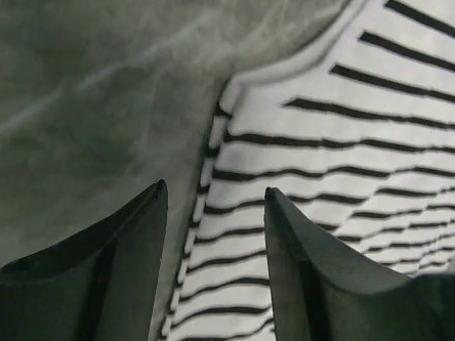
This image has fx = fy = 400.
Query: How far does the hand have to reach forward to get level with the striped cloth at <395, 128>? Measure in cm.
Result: 8.6 centimetres
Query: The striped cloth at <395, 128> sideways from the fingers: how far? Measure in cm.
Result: 10.6 centimetres right
